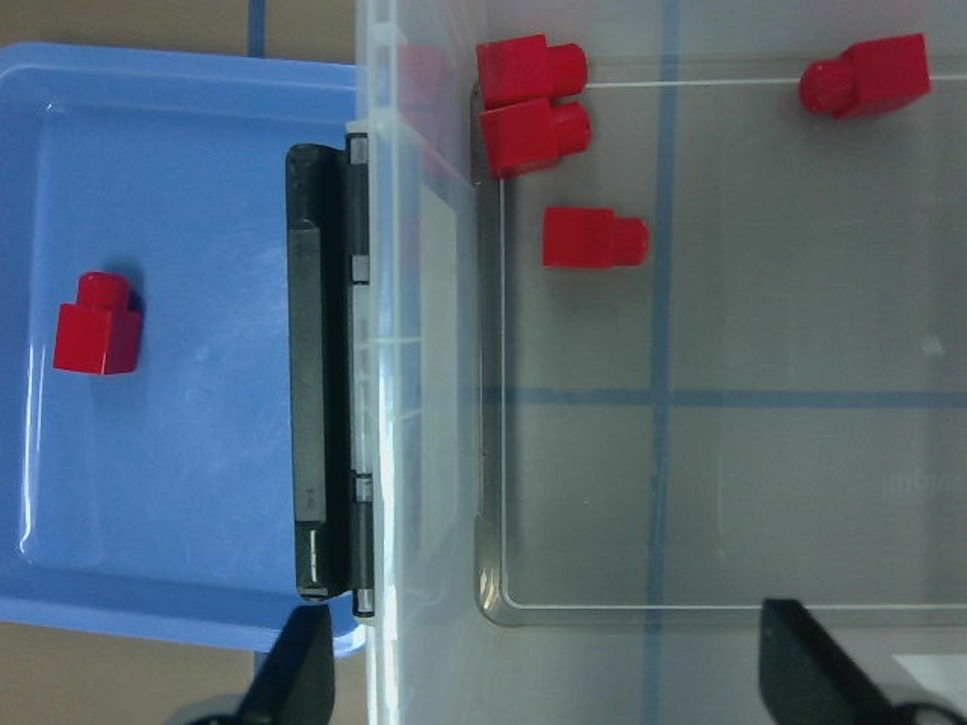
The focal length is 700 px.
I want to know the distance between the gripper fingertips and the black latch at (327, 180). 0.175 meters
